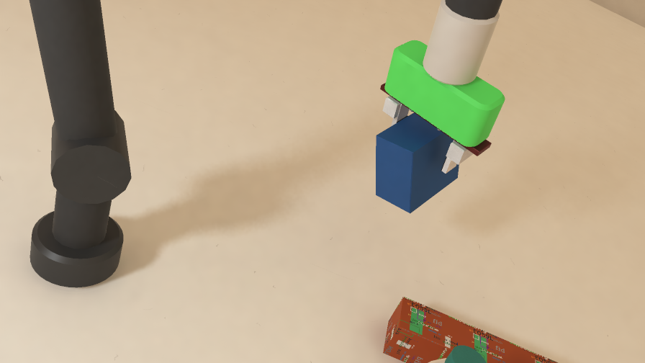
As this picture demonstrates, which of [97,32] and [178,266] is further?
[178,266]

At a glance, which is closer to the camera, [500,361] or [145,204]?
[500,361]

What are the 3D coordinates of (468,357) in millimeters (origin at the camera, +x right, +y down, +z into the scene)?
(113, 136, 439)

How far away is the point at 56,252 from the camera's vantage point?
1.563 ft

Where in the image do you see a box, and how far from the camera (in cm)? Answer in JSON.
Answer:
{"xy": [412, 163], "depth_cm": 53.9}

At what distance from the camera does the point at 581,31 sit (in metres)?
2.40

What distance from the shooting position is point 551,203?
958 millimetres

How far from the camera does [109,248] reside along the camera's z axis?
499 millimetres

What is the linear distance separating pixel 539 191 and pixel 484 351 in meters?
0.51

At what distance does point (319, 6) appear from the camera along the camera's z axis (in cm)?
141.9

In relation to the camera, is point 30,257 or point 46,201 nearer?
point 30,257

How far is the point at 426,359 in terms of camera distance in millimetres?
548

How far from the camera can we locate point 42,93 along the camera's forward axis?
716 mm

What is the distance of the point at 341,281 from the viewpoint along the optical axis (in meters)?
0.62

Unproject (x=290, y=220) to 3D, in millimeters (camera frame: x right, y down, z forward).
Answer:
(-38, 47, 678)

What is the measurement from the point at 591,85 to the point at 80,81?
1.65m

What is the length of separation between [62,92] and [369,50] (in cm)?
95.3

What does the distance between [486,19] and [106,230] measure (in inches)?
14.79
